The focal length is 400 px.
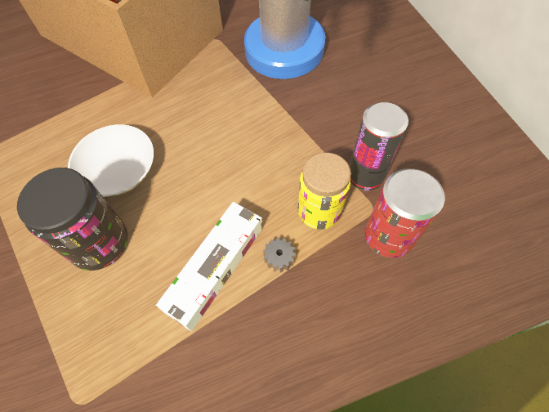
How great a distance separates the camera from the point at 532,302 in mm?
520

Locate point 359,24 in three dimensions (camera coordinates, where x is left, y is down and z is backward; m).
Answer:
(-0.158, -0.337, -0.764)

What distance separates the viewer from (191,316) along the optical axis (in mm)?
477

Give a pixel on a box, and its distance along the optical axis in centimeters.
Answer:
(211, 266), 50.6 centimeters

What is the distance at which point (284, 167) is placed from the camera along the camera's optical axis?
61.8 cm

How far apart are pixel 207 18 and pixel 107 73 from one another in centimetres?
20.6

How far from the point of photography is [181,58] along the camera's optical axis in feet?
2.31

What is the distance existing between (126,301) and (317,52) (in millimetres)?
495

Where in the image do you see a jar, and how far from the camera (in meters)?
[73, 218], 0.434 meters

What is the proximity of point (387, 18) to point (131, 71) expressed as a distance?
0.48 meters

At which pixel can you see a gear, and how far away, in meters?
[282, 250], 0.535 meters

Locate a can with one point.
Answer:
(403,212)

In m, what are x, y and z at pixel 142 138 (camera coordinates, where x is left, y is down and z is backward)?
(0.205, -0.104, -0.616)

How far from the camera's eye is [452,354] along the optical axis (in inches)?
19.36

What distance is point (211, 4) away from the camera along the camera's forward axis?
69.8 centimetres

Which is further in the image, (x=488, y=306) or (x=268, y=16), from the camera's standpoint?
(x=268, y=16)

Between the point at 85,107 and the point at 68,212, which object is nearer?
the point at 68,212

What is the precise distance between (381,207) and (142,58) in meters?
0.43

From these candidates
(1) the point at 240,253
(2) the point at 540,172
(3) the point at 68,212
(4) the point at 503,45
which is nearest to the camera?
(3) the point at 68,212

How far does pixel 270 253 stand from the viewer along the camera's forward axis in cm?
53.3

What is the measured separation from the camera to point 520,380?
124.6 cm
